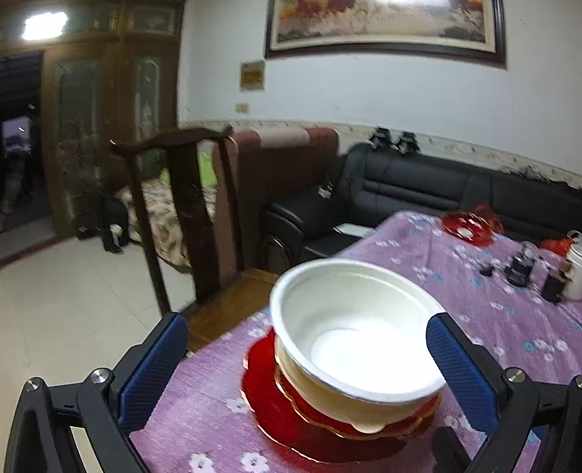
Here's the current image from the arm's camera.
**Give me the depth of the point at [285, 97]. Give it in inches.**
approx. 85.8in

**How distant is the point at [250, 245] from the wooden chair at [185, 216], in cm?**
approx. 83.9cm

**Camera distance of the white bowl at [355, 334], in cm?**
approx. 24.5cm

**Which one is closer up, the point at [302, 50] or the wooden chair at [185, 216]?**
the wooden chair at [185, 216]

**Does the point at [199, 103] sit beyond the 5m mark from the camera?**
no

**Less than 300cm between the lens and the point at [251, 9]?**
yes

